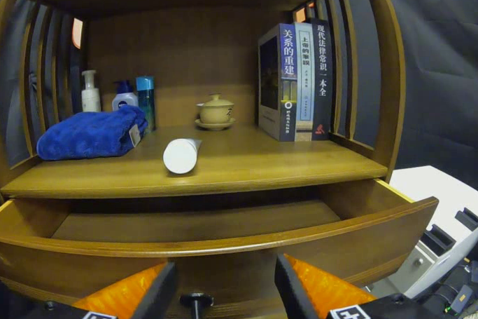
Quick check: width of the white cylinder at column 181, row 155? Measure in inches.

My estimate is 1.5 inches.

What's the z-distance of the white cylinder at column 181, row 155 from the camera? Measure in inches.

Somewhere near 9.9 inches.

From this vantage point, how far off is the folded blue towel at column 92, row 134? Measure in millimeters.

315 millimeters, roughly.

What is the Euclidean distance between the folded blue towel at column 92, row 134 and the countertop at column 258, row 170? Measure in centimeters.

Around 26.1 centimeters, point to point.

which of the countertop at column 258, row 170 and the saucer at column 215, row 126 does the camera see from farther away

I think the saucer.

